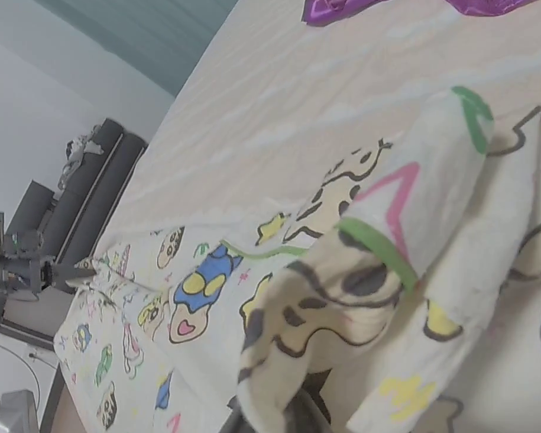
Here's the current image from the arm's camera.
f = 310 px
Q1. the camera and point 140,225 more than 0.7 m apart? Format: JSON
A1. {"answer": false}

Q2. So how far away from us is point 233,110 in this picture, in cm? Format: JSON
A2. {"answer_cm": 37.8}

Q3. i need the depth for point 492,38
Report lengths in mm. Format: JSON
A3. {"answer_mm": 143}

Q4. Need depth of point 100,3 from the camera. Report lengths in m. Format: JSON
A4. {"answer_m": 1.611}

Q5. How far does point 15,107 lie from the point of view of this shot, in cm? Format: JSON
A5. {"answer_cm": 164.8}

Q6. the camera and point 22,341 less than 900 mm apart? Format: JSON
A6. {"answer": false}

